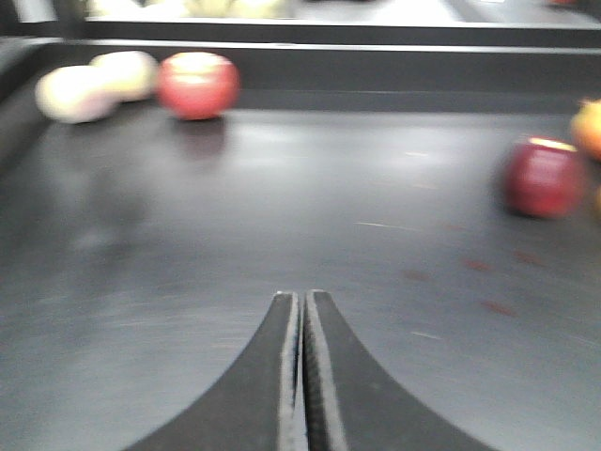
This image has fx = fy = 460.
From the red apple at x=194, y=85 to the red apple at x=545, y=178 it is 462 mm.
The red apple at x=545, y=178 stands 85 mm high.
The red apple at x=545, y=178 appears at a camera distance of 487 mm.
